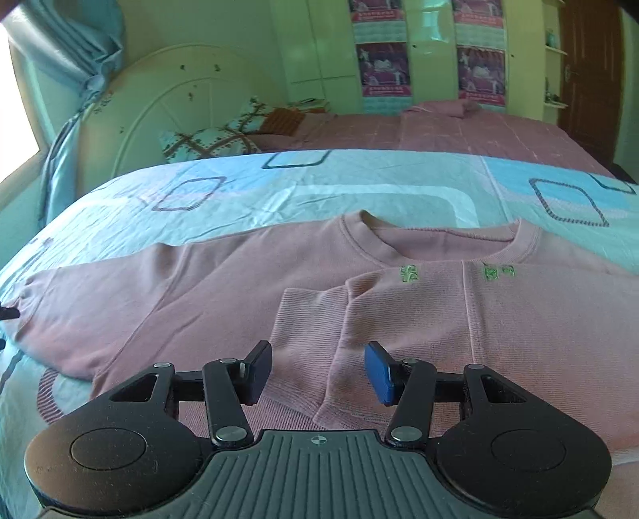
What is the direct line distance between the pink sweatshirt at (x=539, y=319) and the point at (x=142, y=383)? approximately 9.2 inches
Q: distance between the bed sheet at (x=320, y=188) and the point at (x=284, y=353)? approximately 9.8 inches
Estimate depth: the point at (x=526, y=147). approximately 37.6 inches
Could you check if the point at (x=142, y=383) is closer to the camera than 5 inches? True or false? true
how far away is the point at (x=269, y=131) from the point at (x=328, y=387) approximately 61.3 inches
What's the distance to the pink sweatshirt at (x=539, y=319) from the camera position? approximately 6.7 inches
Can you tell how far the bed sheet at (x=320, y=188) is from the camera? approximately 14.9 inches
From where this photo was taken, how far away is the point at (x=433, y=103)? approximately 54.9 inches
